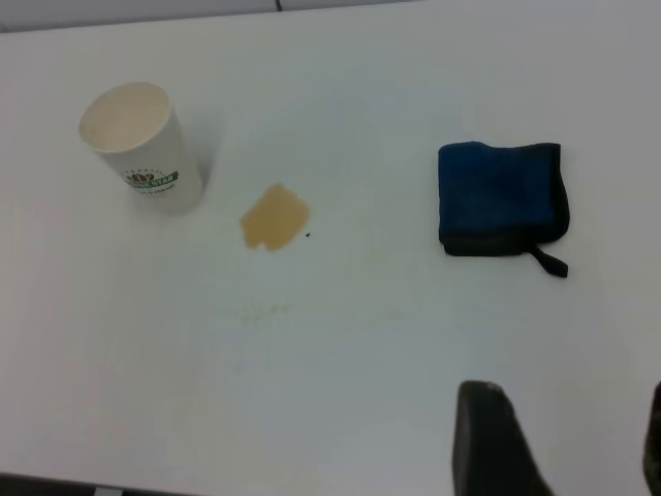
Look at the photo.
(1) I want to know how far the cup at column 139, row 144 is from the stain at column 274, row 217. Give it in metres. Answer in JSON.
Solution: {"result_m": 0.146}
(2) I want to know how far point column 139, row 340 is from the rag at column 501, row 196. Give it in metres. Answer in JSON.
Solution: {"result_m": 0.347}
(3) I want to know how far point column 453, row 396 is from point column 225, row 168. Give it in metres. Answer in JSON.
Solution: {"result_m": 0.330}
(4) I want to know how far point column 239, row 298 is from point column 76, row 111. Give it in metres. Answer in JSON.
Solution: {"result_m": 0.348}
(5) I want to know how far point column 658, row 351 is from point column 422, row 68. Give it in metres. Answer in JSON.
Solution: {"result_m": 0.368}
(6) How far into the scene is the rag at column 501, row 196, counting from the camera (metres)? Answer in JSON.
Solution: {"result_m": 0.561}
